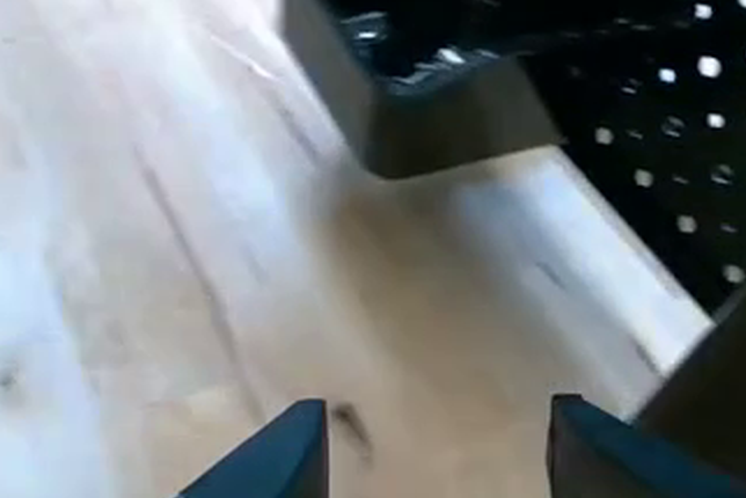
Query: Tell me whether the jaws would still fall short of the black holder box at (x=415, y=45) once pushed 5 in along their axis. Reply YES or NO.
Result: YES
